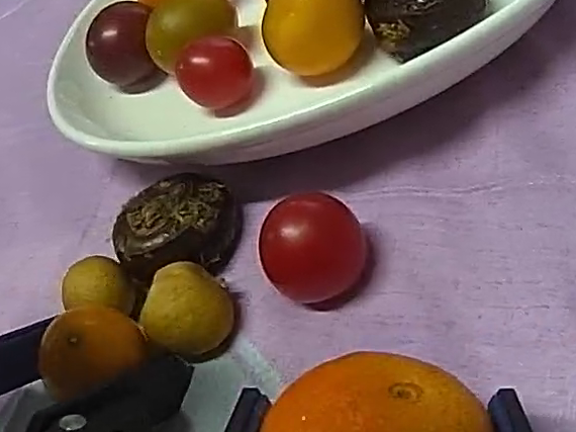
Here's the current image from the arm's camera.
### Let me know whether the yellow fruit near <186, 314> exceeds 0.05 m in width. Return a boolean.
False

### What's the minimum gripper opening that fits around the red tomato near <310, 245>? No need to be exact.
Around 0.03 m.

